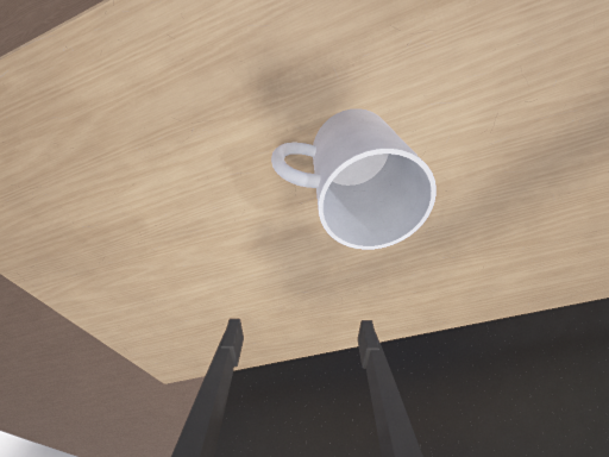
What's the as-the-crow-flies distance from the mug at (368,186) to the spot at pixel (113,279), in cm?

About 36.6 cm

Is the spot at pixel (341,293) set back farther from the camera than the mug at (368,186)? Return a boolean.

True

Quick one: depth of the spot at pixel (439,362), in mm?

About 542 mm

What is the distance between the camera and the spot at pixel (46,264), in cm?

About 35.1 cm

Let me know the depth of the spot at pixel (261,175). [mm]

About 279 mm

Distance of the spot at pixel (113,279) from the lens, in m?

About 0.369 m

